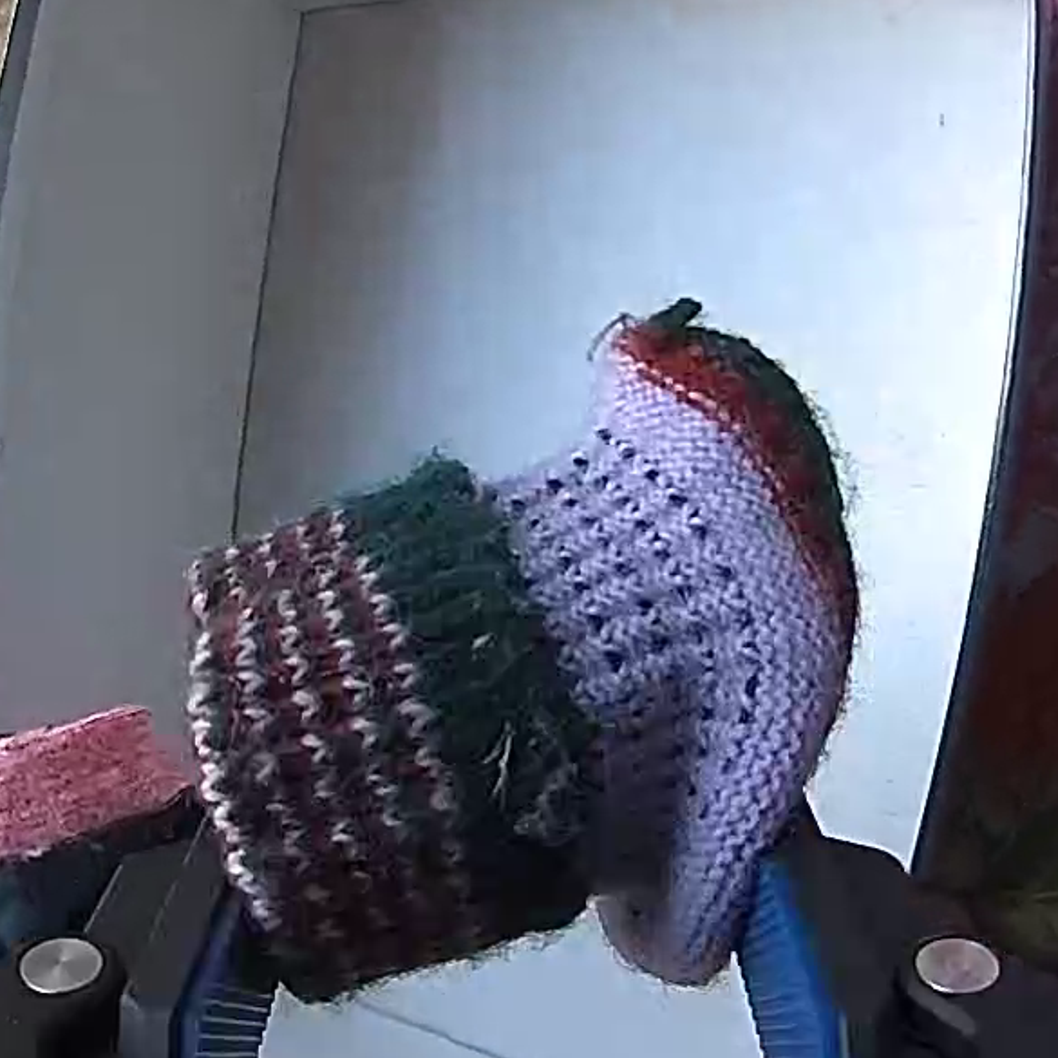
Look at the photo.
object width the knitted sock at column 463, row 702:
2 in.
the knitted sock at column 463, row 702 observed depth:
4 in.
